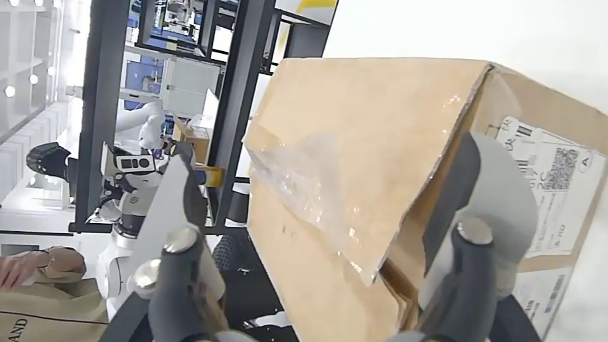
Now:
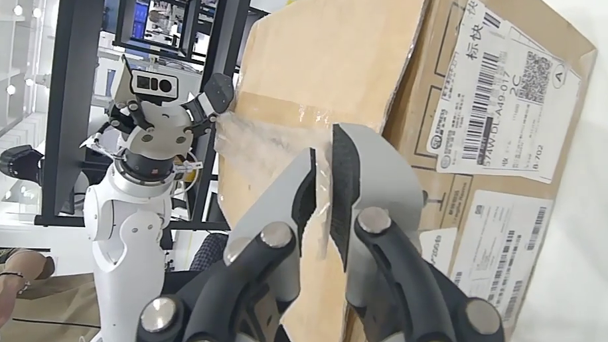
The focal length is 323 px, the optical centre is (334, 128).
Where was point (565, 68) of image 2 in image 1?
[591, 153]
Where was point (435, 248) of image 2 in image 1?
hidden
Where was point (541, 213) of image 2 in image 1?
[560, 280]
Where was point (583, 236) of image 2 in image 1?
[597, 305]
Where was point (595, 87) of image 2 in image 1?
out of view
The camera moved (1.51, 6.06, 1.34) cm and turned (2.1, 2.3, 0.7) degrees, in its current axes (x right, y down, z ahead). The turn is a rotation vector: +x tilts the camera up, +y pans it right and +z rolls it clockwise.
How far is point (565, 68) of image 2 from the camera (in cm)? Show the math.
Match in image 1: (591, 153)
Lens distortion: too large to triangulate
Depth by eye ~ 19.9 cm
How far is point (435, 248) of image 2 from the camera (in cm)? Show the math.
Match in image 1: hidden, so can't triangulate
Depth by eye ~ 17.4 cm
